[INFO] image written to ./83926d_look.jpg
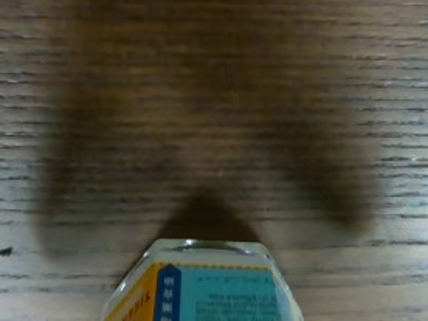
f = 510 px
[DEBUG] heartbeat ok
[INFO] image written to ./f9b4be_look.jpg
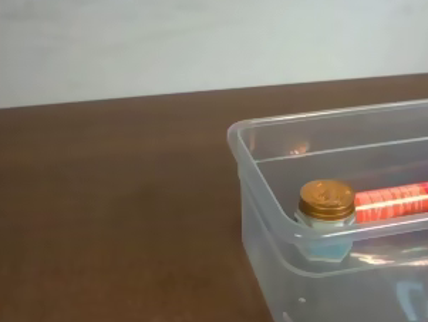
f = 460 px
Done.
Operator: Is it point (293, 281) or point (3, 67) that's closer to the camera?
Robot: point (293, 281)
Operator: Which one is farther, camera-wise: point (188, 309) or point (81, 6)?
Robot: point (81, 6)
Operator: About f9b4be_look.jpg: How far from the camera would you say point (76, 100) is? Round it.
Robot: about 61 cm
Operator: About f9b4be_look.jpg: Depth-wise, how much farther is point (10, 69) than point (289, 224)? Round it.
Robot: about 33 cm
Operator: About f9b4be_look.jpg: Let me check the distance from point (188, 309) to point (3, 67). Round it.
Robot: about 41 cm
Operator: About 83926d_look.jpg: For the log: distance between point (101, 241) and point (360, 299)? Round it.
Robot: about 6 cm
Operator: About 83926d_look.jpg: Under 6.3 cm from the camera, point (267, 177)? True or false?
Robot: false
